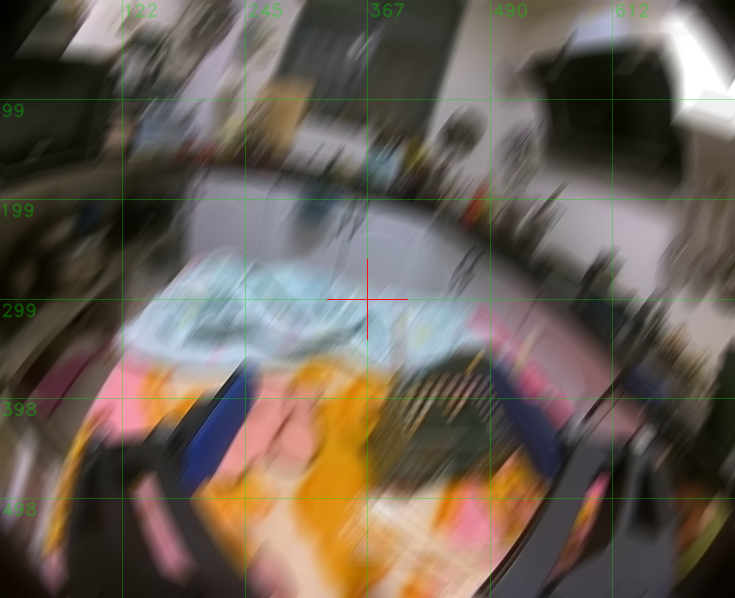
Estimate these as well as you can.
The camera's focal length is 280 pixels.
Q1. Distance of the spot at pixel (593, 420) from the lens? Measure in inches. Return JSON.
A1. {"answer_in": 17.3}

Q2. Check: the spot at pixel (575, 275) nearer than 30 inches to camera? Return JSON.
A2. {"answer": false}

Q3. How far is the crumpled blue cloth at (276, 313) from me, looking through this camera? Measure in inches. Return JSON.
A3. {"answer_in": 18.2}

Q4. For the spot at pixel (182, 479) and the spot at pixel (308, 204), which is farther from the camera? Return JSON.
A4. {"answer": "spot at pixel (308, 204)"}

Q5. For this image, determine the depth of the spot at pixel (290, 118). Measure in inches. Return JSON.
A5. {"answer_in": 59.4}

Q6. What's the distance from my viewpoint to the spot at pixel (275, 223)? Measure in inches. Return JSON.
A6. {"answer_in": 51.4}

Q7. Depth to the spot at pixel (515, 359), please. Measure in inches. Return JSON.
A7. {"answer_in": 23.7}

